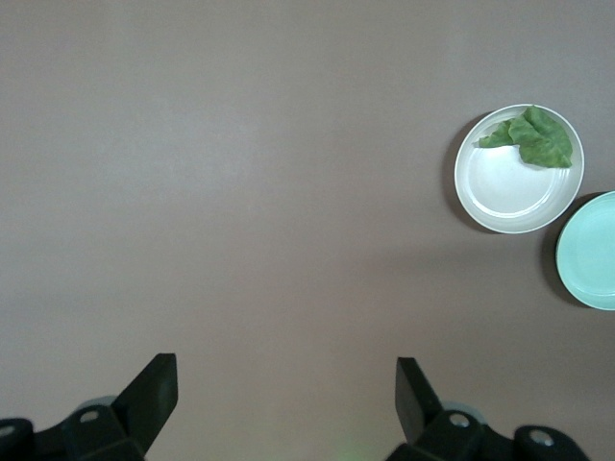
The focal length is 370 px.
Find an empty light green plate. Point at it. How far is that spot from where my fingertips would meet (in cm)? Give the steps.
Where the fingertips would meet: at (287, 375), depth ≈ 16.4 cm
Empty light green plate: at (594, 257), depth ≈ 60.4 cm
Ahead = object depth − fingertip depth = 60.4 − 16.4 = 44.0 cm
Right of the fingertips ≈ 47.5 cm
Down from the fingertips ≈ -2.4 cm
Distance = √(ahead² + right² + down²) = √(44.0² + 47.5² + (-2.4)²) = 64.8 cm
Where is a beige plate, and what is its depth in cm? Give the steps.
Location: (500, 194)
Opposite edges: (475, 125), (562, 211)
Size in the image = √((562 − 475)² + (211 − 125)²) = 122 px
Physical size ≈ 19.4 cm
Depth = focal length × physical size ÷ size in the image = 370 × 19.4 ÷ 122 = 58.8 cm
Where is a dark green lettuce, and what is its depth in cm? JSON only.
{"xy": [534, 140], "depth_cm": 55.3}
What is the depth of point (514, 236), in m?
0.611
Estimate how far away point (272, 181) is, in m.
0.607
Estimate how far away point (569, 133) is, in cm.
56.1
